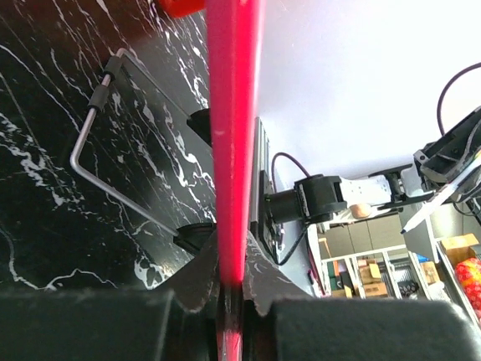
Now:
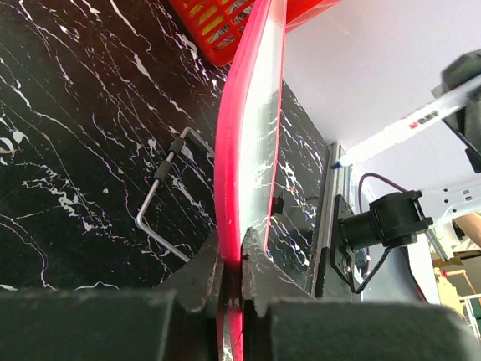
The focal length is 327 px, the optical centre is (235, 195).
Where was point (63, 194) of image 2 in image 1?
[27, 156]
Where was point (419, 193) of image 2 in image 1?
[339, 178]
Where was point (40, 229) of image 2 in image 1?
[3, 204]
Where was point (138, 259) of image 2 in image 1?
[113, 239]
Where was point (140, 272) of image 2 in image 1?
[115, 255]
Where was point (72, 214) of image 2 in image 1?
[39, 182]
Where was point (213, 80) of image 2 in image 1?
[166, 33]
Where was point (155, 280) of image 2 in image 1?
[130, 262]
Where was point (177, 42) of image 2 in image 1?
out of view
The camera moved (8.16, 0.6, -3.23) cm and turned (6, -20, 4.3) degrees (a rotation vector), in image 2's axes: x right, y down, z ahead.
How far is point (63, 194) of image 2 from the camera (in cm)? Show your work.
Same point in image 1: (27, 156)
Lens distortion: small
Corrected for the turn = (27, 156) rotated by (-6, 20, -4.3) degrees = (163, 203)
Shift in x = 163 - 63 = 100 px
Pixels from centre = 163 - 235 = -72 px
Depth = (focal length · move right - pixels from centre · move ahead) / shift = (327 · 8.16 - (-72) · (-3.23)) / 100 = (2668.32 - 232.56) / 100 = 2435.76 / 100 = 24.4 cm
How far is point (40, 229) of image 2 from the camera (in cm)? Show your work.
Same point in image 1: (3, 204)
Lens distortion: small
Corrected for the turn = (3, 204) rotated by (-6, 20, -4.3) degrees = (146, 246)
Shift in x = 146 - 40 = 106 px
Pixels from centre = 146 - 235 = -89 px
Depth = (focal length · move right - pixels from centre · move ahead) / shift = (327 · 8.16 - (-89) · (-3.23)) / 106 = (2668.32 - 287.47) / 106 = 2380.85 / 106 = 22.5 cm
